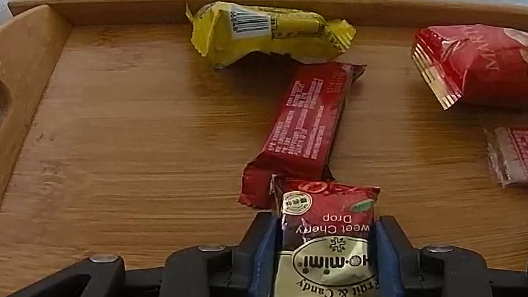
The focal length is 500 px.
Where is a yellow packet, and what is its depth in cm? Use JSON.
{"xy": [266, 28], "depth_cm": 21.2}
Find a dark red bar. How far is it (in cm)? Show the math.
Pixel: (309, 120)
Opposite edges: (274, 121), (330, 152)
Size in the image = √((330 − 274)² + (152 − 121)²) = 64 px
Real size ≈ 2.6 cm
Depth = focal length × real size / size in the image = 500 × 2.6 / 64 = 20.3 cm
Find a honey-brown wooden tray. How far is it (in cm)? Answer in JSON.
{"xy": [20, 60], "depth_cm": 20.9}
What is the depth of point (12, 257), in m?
0.147
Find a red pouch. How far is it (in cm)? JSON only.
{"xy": [493, 76], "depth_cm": 21.7}
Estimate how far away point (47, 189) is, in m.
0.173
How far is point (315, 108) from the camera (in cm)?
20.6
